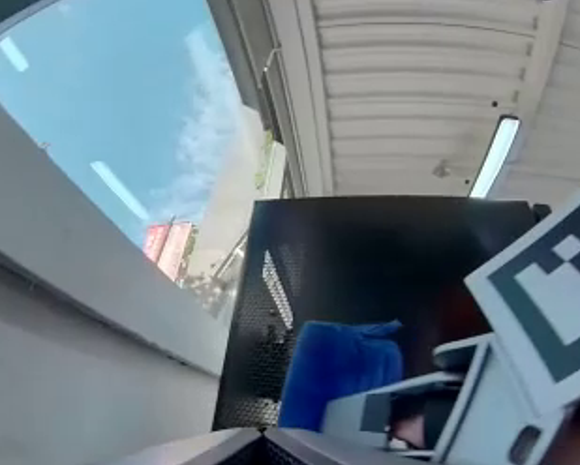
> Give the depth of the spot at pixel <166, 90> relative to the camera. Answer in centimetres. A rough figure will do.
Roughly 112cm.
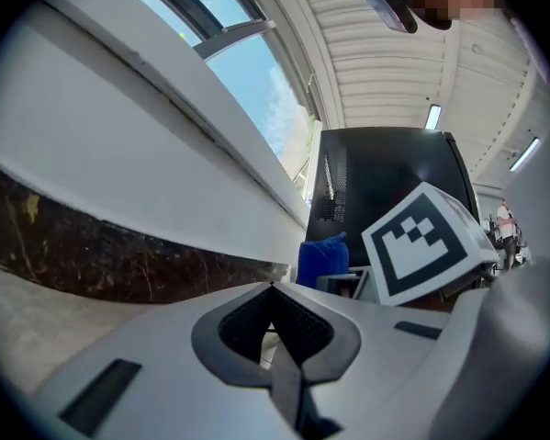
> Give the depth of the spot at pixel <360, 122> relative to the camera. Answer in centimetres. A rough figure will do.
Roughly 225cm.
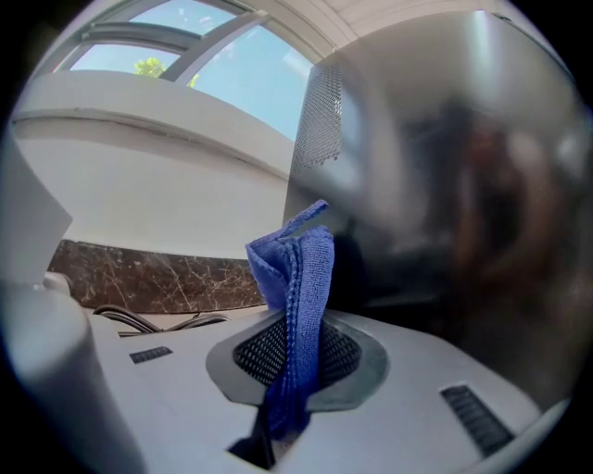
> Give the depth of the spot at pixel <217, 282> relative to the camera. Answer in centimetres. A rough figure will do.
Roughly 22cm.
